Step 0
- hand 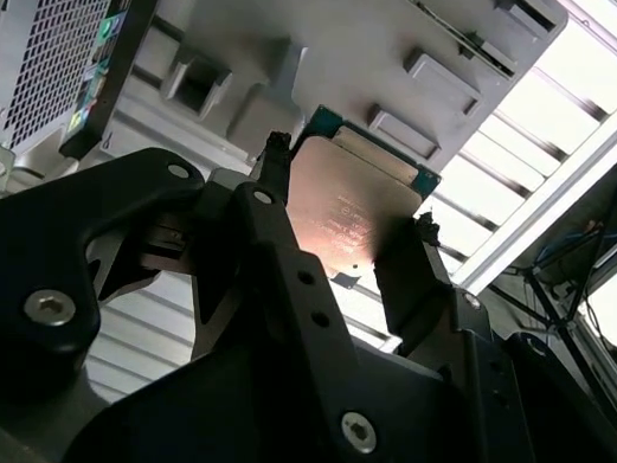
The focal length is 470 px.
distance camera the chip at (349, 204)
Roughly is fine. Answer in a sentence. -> From the lens, the chip at (349, 204) is about 15 centimeters away.
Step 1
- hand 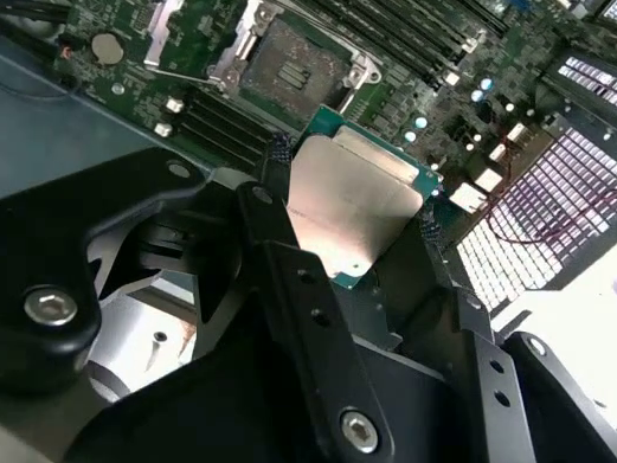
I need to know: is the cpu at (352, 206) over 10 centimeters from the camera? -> Yes
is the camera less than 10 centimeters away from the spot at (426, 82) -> No
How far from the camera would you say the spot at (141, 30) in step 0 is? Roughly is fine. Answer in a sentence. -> From the lens, the spot at (141, 30) in step 0 is about 32 centimeters away.
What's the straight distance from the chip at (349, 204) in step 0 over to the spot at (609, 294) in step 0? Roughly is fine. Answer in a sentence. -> The chip at (349, 204) in step 0 and the spot at (609, 294) in step 0 sit about 149 centimeters from each other.
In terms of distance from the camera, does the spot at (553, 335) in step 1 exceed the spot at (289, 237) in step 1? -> Yes
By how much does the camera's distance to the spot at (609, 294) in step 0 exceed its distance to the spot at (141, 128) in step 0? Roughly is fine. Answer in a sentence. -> The extra depth of the spot at (609, 294) in step 0 over the spot at (141, 128) in step 0 is 97 centimeters.
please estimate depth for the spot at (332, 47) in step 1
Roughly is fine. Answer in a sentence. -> The photo places the spot at (332, 47) in step 1 at a depth of 31 centimeters.
